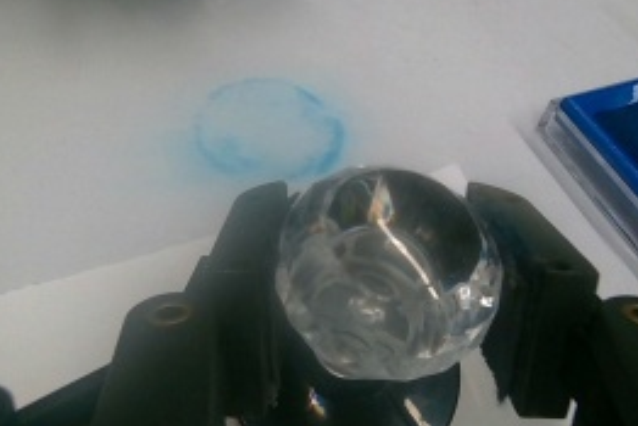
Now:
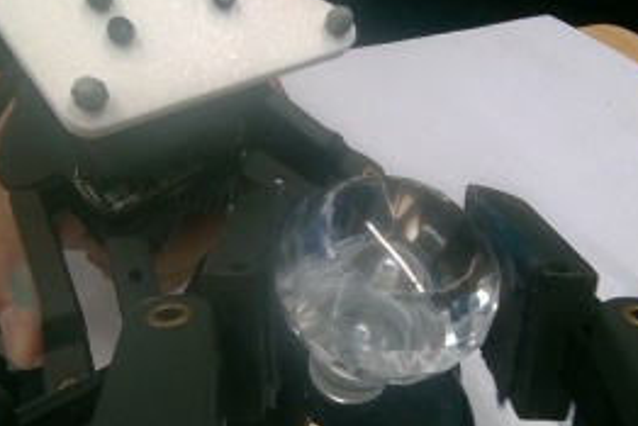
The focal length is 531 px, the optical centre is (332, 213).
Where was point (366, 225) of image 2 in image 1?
moved
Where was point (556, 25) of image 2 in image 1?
out of view
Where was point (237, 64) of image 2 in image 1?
out of view
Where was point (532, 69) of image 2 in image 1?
out of view
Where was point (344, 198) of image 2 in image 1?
moved
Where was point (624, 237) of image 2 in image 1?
out of view
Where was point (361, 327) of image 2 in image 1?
moved
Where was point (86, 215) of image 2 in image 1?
out of view
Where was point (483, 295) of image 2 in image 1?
moved
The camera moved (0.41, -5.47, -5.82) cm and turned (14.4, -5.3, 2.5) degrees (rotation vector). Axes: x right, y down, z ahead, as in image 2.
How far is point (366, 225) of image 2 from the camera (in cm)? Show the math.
Match in image 1: it moved, so can't triangulate
Depth by eye: about 8.7 cm
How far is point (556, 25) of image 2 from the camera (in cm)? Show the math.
Match in image 1: out of view, so can't triangulate
Depth by eye: about 53.9 cm
